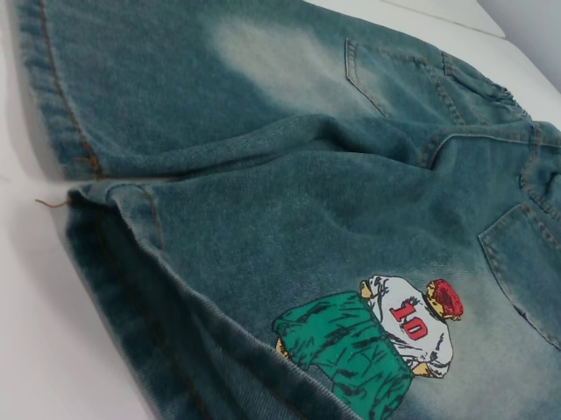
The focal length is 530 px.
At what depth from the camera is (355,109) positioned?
0.361 m

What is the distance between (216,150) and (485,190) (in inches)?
8.70

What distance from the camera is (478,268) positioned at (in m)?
0.314

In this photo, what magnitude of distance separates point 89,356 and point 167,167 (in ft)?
0.283

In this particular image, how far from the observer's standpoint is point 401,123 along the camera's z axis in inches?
13.22

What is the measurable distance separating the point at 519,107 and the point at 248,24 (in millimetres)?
317

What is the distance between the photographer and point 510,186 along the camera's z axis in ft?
1.339

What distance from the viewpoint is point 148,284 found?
7.34 inches

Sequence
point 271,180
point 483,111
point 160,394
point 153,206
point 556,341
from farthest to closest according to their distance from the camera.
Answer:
1. point 483,111
2. point 556,341
3. point 271,180
4. point 153,206
5. point 160,394

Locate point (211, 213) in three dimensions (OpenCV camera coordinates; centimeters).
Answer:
(-2.6, 0.0, 22.0)

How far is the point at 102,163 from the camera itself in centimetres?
20.9

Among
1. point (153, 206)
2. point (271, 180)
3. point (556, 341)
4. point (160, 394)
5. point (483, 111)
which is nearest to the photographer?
point (160, 394)

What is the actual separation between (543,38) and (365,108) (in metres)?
0.557

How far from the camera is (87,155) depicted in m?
0.209

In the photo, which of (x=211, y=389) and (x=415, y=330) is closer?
(x=211, y=389)

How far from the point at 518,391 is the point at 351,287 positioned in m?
0.102

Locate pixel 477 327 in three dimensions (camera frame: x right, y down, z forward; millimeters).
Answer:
(104, 60, 278)

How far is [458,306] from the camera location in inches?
11.05

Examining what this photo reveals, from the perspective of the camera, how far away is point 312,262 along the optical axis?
239mm

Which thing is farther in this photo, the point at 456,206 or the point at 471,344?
the point at 456,206

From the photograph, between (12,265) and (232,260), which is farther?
(232,260)

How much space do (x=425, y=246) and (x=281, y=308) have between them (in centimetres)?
11.8

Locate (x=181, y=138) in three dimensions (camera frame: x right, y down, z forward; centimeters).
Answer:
(-4.3, -3.5, 25.0)
